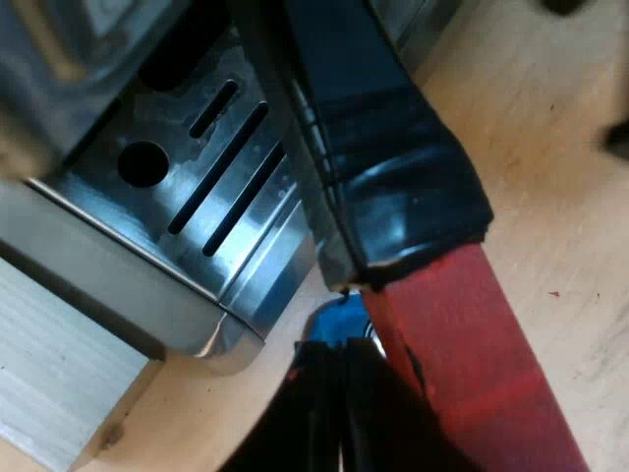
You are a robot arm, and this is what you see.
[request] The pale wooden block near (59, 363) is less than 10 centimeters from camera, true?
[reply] Nope
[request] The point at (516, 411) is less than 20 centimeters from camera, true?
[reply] Yep
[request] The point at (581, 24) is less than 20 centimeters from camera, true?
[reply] Nope
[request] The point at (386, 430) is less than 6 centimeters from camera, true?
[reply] Nope
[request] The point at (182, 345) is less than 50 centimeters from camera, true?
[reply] Yep
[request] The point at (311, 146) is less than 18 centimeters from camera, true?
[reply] Yep
